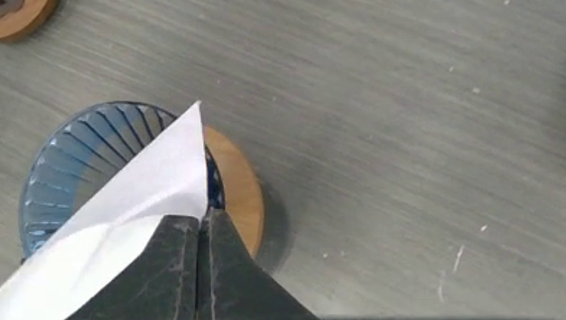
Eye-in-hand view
For this image, determine the depth of the surface at (129,131). No need to be exact. Tell me briefly. Answer: 274mm from the camera.
For this image, determine the depth of the surface at (302,276). No need to be exact. Tell me briefly. Answer: Approximately 438mm.
Depth comparison between the surface at (233,173) and the surface at (93,227): which is farther? Tell me briefly. Answer: The surface at (233,173), I'd say.
Please report the distance between the lens and the surface at (153,123). No need to be exact. Tell me briefly. Answer: Approximately 269mm.
How far does the surface at (432,290) lie from the point of view of this shot? No need to be exact. Tell me briefly. Answer: Roughly 423mm from the viewpoint.
Judging from the image, how far is the surface at (329,224) from the surface at (153,123)? No need to be exact. Tell me briefly. Answer: It's about 201mm.
need distance the surface at (432,290) to the surface at (93,227)
No need to be exact. Tell me briefly. Answer: 289mm
What's the depth to the surface at (329,224)? No need to be exact. Tell me briefly. Answer: Close to 439mm.
